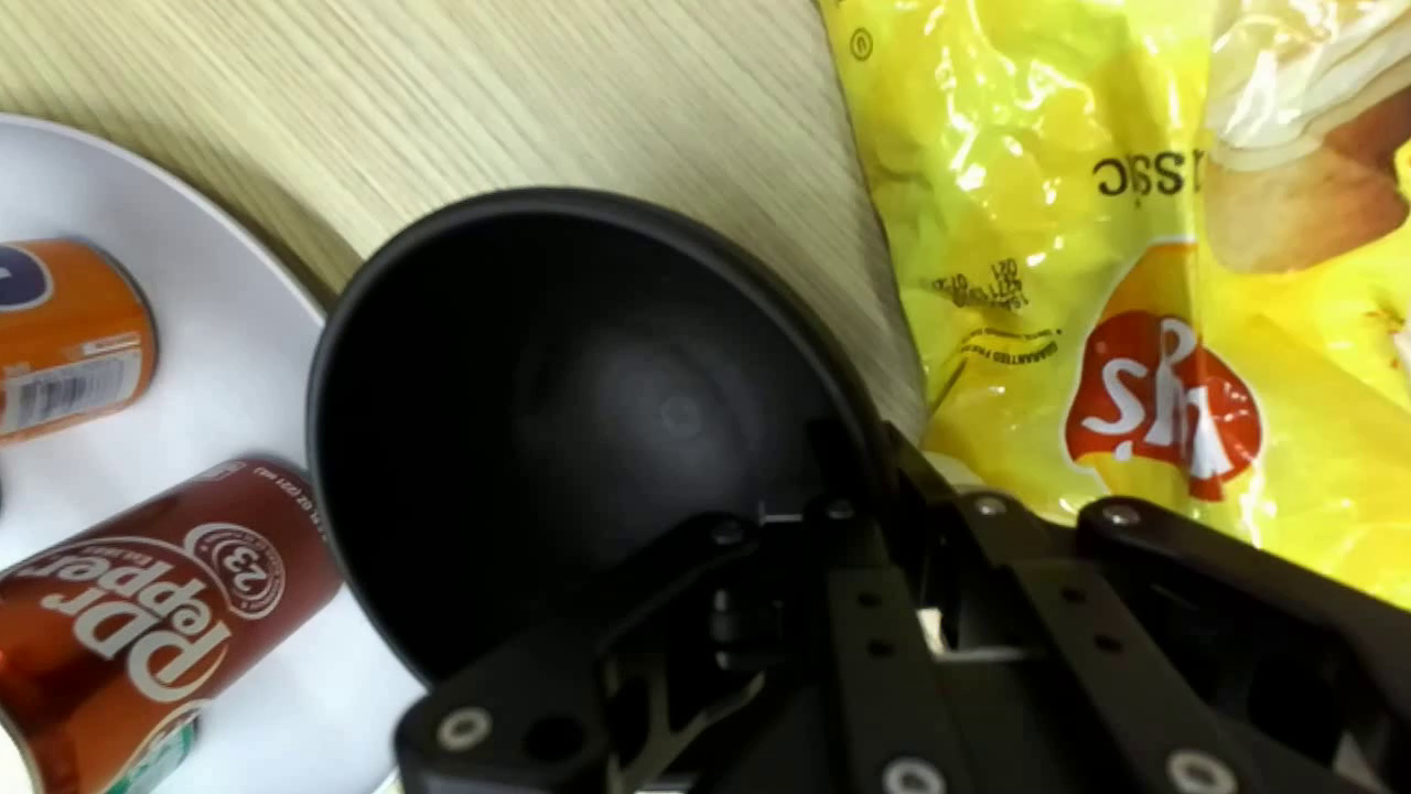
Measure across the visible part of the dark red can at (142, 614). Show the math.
Real size ≈ 5.4 cm
Endpoints: (99, 525), (191, 714)
Size in pixels = √((191 - 99)² + (714 - 525)²) = 210 px
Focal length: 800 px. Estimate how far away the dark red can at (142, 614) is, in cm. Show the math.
Distance = focal length · real size / size in pixels = 800 · 5.4 / 210 = 20.6 cm
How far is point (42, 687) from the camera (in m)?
0.169
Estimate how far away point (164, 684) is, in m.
0.192
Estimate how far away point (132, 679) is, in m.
0.184
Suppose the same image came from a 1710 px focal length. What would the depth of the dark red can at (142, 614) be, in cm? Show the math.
Distance = focal length · real size / size in pixels = 1710 · 5.4 / 210 = 44.0 cm
